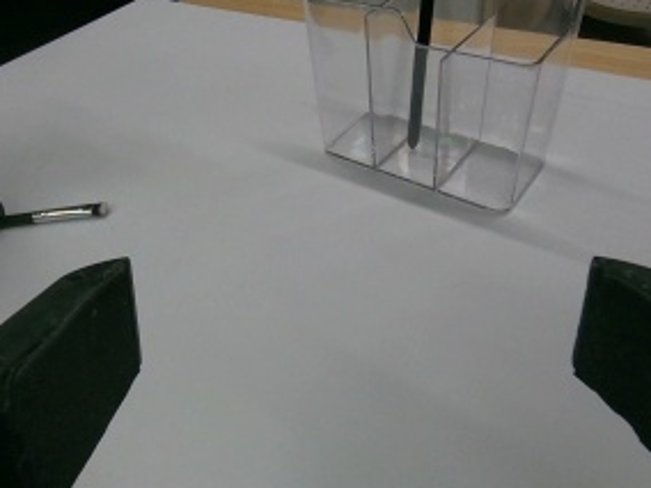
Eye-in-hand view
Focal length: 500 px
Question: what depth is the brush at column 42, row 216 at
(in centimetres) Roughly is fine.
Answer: Estimated at 31cm.

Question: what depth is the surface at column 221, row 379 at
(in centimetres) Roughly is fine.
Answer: Estimated at 22cm.

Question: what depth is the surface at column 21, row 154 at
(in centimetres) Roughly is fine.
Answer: Estimated at 38cm.

